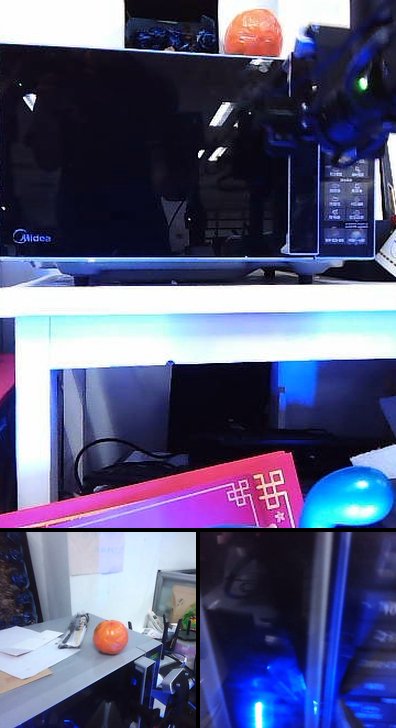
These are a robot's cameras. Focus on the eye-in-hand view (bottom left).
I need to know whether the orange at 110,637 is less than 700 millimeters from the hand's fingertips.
Yep.
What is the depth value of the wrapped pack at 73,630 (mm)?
491
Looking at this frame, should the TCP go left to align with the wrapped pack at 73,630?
Yep.
